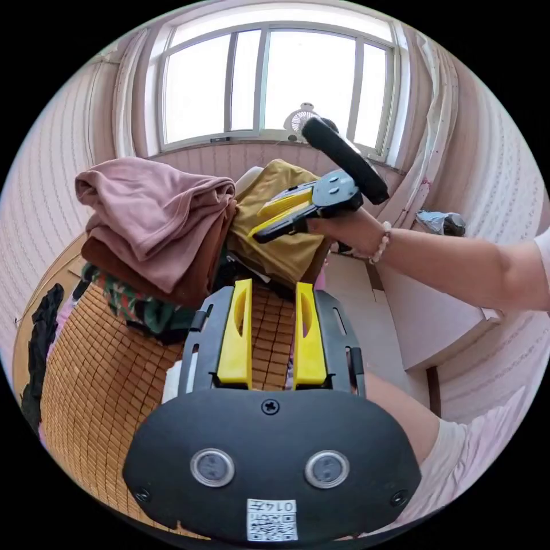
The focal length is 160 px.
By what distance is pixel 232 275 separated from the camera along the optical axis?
0.56 m
